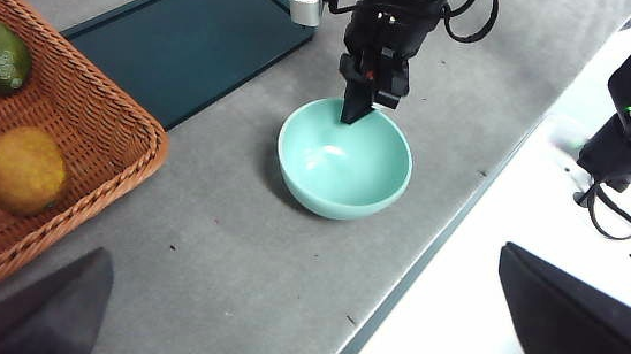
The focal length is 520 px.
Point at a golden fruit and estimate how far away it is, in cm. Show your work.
Location: (27, 171)
Edge pixels: (9, 130), (43, 209)
Apparent span = sqrt((43 - 9)**2 + (209 - 130)**2) = 86 px
True span ~ 6.8 cm
Depth = focal length * true span / apparent span = 520 * 6.8 / 86 = 41.1 cm
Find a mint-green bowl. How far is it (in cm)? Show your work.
Location: (346, 159)
Edge pixels: (326, 98), (362, 217)
Apparent span = sqrt((362 - 326)**2 + (217 - 98)**2) = 124 px
True span ~ 11.6 cm
Depth = focal length * true span / apparent span = 520 * 11.6 / 124 = 48.6 cm
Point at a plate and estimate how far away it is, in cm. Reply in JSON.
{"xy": [185, 35], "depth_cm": 58.6}
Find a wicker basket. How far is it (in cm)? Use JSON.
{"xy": [105, 122], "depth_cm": 45.3}
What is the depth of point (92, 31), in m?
0.56
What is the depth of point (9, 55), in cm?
45.5
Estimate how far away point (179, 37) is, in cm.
58.3
